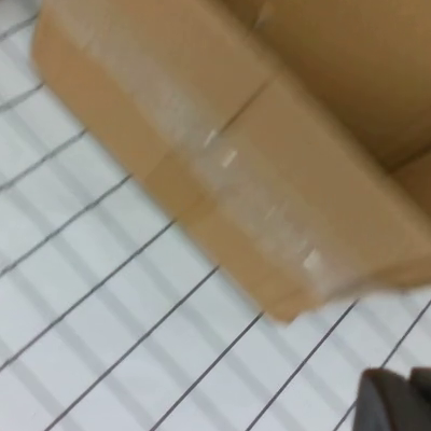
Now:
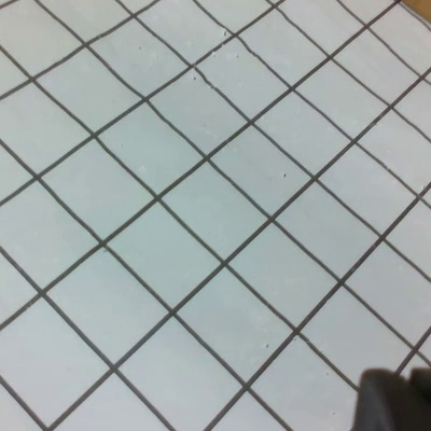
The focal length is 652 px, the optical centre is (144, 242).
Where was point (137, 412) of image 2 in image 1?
out of view
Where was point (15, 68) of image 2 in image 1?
out of view
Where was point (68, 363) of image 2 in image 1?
out of view
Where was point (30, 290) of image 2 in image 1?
out of view
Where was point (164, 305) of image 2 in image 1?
out of view
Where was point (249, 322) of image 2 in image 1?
out of view
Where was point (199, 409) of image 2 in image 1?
out of view
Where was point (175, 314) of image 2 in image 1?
out of view
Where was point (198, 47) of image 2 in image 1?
out of view
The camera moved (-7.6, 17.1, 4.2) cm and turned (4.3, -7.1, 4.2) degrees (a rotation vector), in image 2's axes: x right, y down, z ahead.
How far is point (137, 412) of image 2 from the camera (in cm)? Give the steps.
Same point in image 1: out of view, so can't triangulate
Estimated depth ~ 29.7 cm
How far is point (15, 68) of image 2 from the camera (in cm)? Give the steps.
Same point in image 1: out of view, so can't triangulate
Estimated depth ~ 36.0 cm
